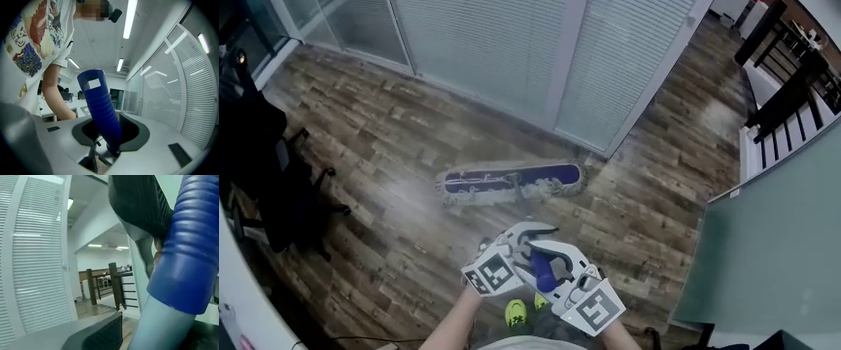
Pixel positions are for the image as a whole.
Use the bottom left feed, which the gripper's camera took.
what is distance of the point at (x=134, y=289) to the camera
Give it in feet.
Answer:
About 8ft from the camera.
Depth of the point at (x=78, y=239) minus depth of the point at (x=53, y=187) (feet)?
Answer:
Around 12ft deeper.
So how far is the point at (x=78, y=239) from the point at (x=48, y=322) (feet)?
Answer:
Roughly 14ft in a straight line.
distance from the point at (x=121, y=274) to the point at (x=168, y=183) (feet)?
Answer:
About 7ft apart.
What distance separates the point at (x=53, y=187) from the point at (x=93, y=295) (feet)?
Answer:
About 12ft, straight-line.
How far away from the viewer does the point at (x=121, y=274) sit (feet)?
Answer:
About 9ft from the camera.
